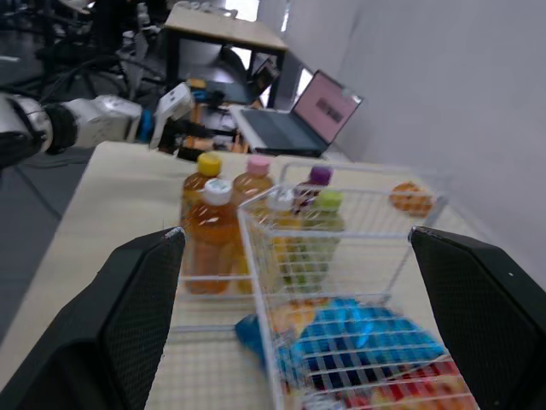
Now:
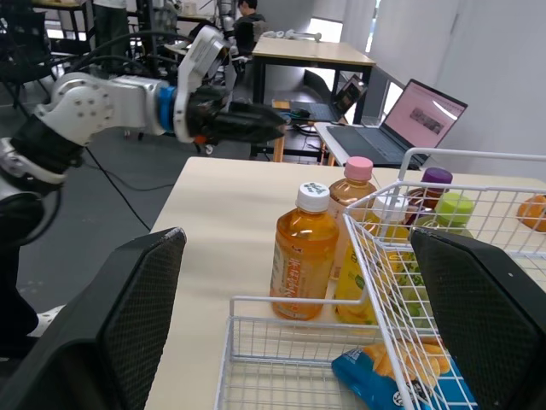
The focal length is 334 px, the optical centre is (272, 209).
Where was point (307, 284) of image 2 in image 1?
[213, 263]
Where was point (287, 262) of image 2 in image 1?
[195, 247]
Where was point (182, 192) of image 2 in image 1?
[92, 179]
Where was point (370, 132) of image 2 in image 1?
[281, 117]
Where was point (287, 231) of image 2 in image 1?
[194, 221]
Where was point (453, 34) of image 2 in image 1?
[354, 31]
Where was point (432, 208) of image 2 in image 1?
[314, 199]
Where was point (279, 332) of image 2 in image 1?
[190, 306]
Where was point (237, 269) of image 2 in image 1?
hidden
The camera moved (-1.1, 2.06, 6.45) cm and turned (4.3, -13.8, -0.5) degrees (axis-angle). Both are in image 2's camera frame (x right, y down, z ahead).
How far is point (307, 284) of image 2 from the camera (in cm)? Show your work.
Same point in image 1: (213, 263)
Lens distortion: small
Corrected for the turn = (213, 263) rotated by (-4.3, 13.8, 0.5) degrees = (293, 288)
Parallax in x = 293 − 307 = -14 px
Pixels from centre = 293 − 272 = 21 px
Depth = (focal length × move right − pixels from centre × move ahead) ÷ parallax = (334 × (-1.1) − 21 × 6.45) ÷ (-14) = (-367.4 − 135.45) ÷ (-14) = -502.85 ÷ (-14) = 35.9 cm
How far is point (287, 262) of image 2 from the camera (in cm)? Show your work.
Same point in image 1: (195, 247)
Lens distortion: small
Corrected for the turn = (195, 247) rotated by (-4.3, 13.8, 0.5) degrees = (276, 271)
Parallax in x = 276 − 287 = -11 px
Pixels from centre = 276 − 272 = 4 px
Depth = (focal length × move right − pixels from centre × move ahead) ÷ parallax = (334 × (-1.1) − 4 × 6.45) ÷ (-11) = (-367.4 − 25.8) ÷ (-11) = -393.2 ÷ (-11) = 35.7 cm
